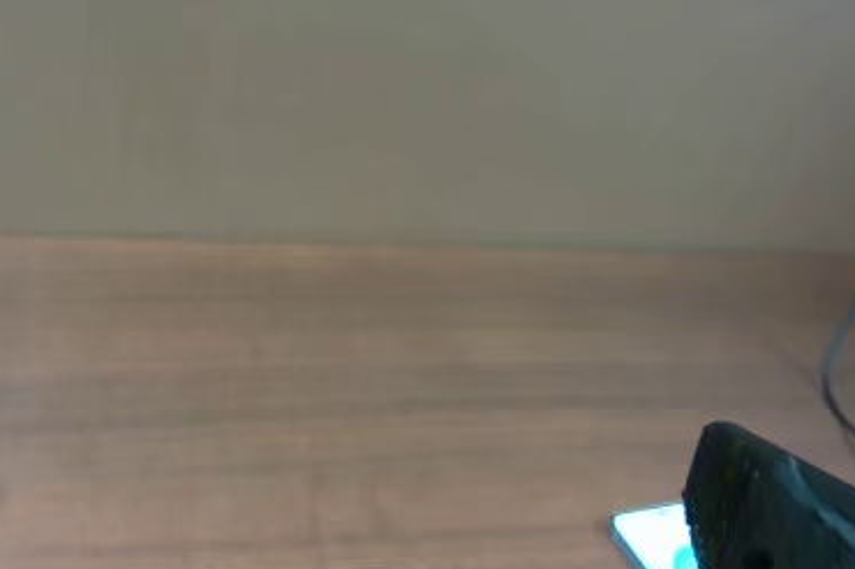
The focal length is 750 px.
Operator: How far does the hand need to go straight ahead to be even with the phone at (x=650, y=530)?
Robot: 0.212 meters
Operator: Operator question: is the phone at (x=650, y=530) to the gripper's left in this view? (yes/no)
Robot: no
